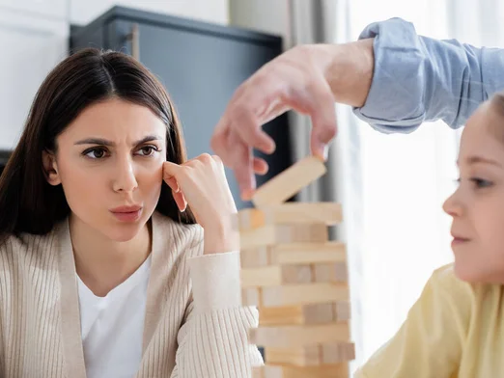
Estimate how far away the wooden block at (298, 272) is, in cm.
68.9
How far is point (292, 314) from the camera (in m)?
0.700
